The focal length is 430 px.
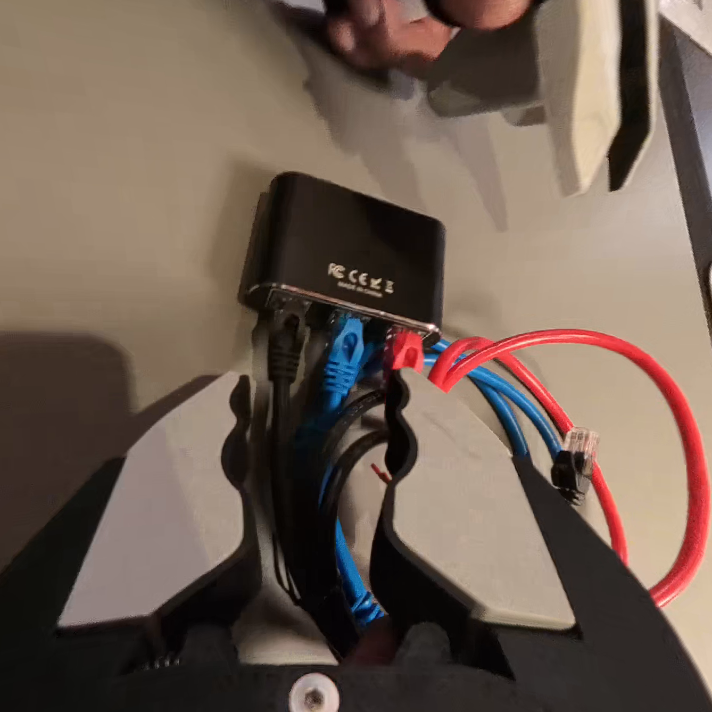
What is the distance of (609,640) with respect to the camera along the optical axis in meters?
0.058

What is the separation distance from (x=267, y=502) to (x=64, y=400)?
7.5cm

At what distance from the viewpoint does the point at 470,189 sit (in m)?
0.256

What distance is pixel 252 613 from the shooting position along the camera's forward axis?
136 mm

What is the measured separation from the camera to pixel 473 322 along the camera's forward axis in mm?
228

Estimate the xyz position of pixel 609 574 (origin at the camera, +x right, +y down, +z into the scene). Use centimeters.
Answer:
(4.0, 3.5, 6.8)

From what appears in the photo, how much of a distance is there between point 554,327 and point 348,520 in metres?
0.169

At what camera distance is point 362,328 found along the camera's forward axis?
0.564ft

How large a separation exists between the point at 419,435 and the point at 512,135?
10.06 inches

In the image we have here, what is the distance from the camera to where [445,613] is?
62mm

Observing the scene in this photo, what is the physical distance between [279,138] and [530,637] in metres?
0.206

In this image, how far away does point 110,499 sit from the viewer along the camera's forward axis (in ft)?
0.248

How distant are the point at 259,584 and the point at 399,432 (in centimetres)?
4.7

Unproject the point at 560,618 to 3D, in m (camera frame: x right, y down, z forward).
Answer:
(0.029, 0.038, 0.061)

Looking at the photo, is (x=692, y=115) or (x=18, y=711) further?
(x=692, y=115)

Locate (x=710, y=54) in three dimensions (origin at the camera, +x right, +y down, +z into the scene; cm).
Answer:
(34.3, -28.8, 48.7)

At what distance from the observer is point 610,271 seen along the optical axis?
0.300 meters

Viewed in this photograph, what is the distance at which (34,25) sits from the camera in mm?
162

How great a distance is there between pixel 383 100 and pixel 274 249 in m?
0.134
